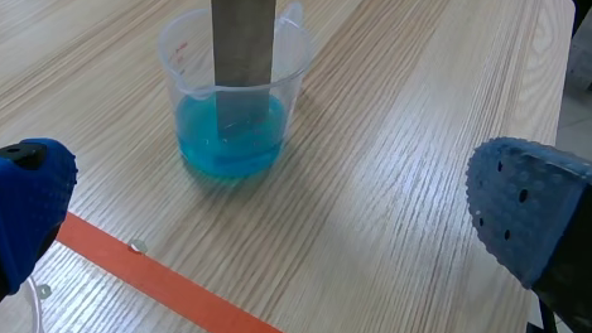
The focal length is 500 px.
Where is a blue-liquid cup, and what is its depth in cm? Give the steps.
Location: (237, 149)
Edges: (169, 96), (299, 87)
Span in pixels = √((299 - 169)² + (96 - 87)²) = 130 px
Real span ≈ 8.0 cm
Depth = focal length × real span / span in pixels = 500 × 8.0 / 130 = 30.8 cm
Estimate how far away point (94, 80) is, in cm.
41.7
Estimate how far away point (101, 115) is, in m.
0.385
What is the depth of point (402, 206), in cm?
32.7
